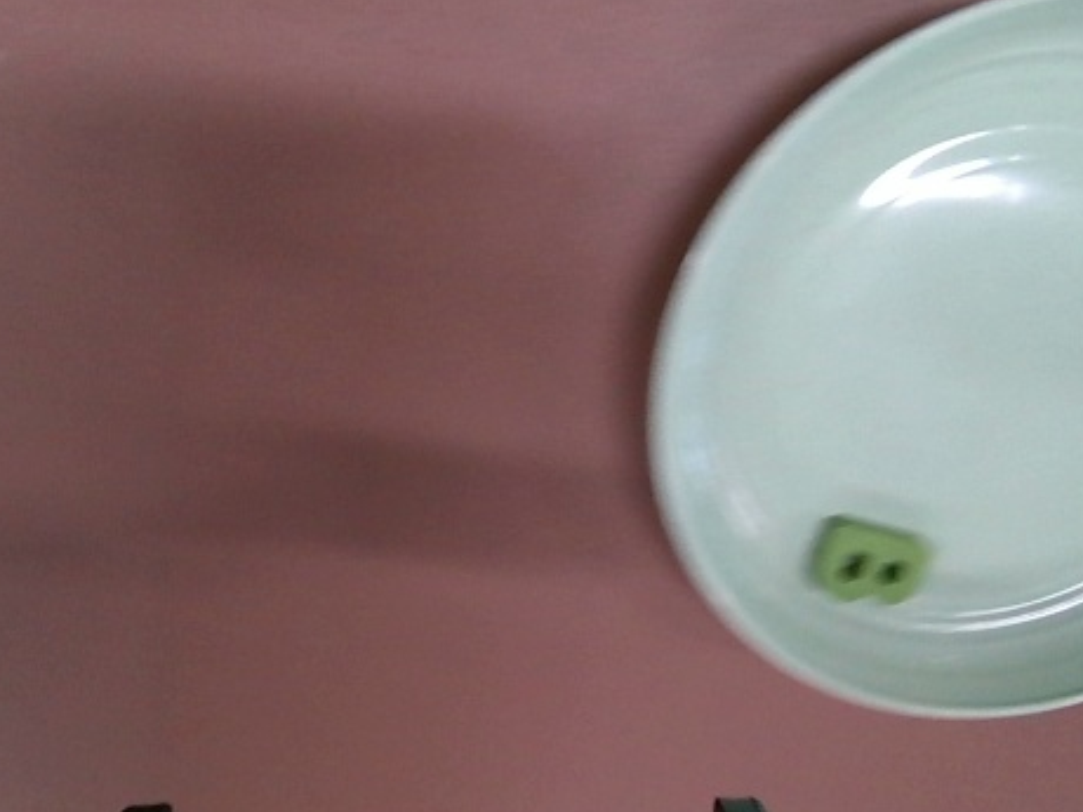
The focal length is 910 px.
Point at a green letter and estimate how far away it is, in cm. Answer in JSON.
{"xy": [869, 563], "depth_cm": 27.0}
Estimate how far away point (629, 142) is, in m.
0.238
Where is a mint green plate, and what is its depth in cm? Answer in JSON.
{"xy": [1062, 198], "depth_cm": 23.6}
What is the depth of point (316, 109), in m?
0.238
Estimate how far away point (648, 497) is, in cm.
27.6
